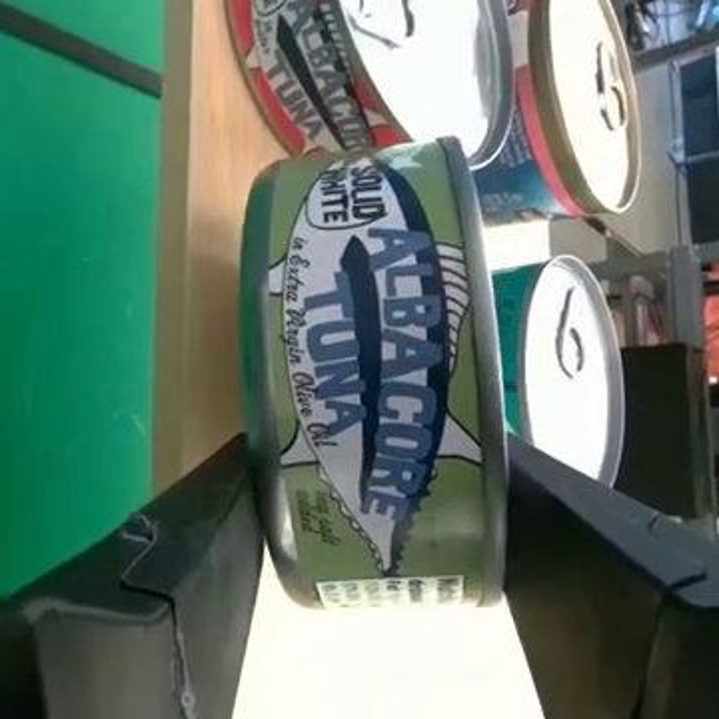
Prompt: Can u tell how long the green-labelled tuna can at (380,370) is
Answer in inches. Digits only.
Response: 2.7

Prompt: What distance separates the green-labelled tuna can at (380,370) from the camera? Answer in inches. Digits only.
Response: 3.5

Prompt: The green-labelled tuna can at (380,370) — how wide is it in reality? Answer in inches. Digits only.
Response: 1.4

